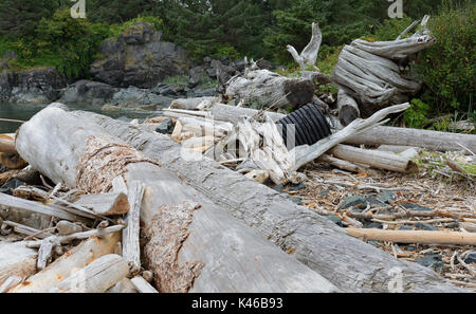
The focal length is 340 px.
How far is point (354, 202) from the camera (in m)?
3.307
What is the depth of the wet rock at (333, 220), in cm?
290.0
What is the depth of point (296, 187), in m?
3.956
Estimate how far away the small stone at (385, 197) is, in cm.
349.5
